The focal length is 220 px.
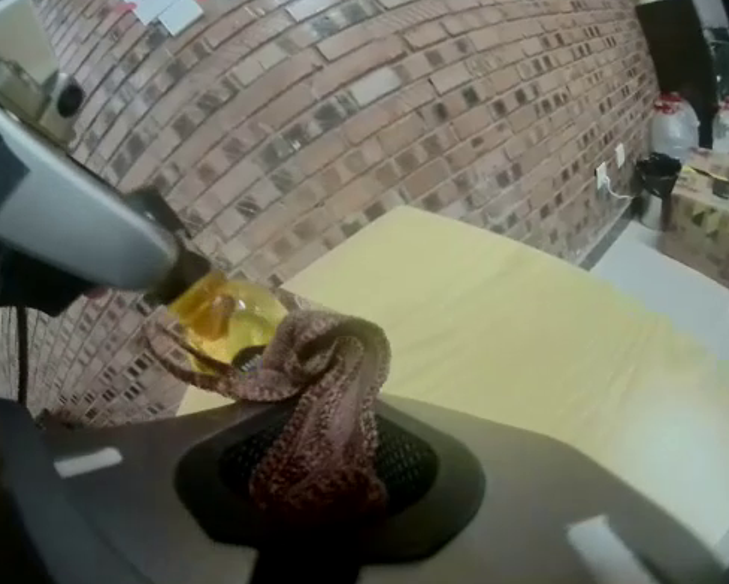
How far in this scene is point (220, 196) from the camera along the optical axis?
0.410 meters

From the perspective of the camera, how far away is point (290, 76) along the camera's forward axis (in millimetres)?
332

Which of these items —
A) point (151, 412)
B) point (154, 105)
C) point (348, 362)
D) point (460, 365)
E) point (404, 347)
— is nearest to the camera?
point (348, 362)

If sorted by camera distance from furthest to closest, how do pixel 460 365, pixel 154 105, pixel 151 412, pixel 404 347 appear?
pixel 151 412 > pixel 154 105 > pixel 404 347 > pixel 460 365

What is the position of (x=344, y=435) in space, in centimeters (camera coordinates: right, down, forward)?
(-0.6, 5.0, 7.2)

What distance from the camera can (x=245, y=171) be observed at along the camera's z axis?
0.401 metres

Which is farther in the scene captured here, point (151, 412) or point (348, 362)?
point (151, 412)

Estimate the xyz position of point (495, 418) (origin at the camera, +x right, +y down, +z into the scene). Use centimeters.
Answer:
(8.4, 8.0, 12.6)

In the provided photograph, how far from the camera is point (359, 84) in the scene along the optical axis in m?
0.372

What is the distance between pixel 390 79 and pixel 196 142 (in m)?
0.444

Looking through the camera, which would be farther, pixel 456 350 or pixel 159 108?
pixel 159 108

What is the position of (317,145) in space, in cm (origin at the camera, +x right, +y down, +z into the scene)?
(-9.3, -30.9, 41.5)

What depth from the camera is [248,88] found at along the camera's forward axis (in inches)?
12.66

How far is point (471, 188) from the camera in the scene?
21.38 inches

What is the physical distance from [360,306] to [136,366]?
88.0 cm

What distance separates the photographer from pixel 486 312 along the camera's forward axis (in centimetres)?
18.8

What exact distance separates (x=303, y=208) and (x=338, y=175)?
0.106 meters

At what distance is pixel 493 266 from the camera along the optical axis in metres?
0.220

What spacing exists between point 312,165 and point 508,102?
559 mm

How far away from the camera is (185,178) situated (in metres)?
0.369

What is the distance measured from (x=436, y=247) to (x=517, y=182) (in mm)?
506

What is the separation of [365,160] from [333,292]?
0.307 metres

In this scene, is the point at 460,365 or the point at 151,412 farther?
the point at 151,412
